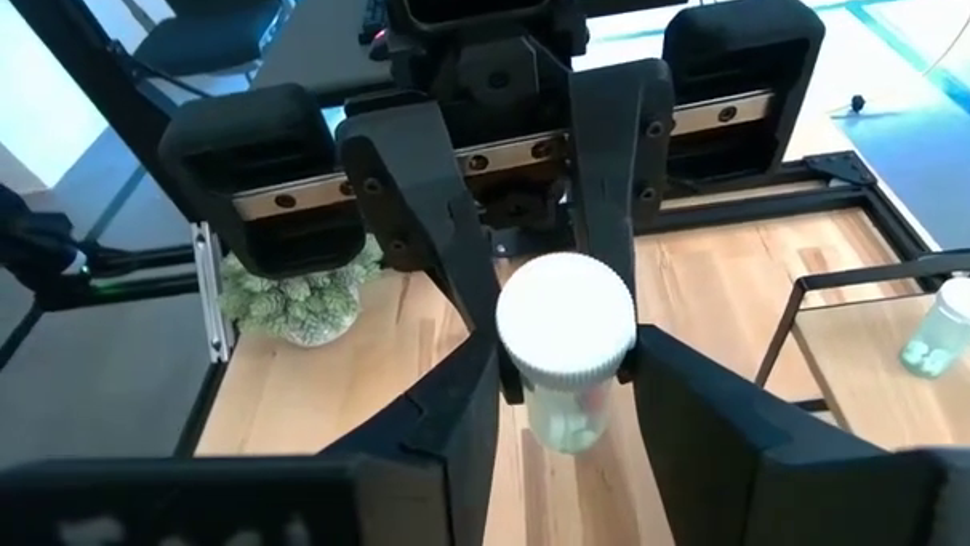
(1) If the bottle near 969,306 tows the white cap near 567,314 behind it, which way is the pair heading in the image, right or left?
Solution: right
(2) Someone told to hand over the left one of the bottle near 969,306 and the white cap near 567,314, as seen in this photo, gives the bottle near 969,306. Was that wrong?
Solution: yes
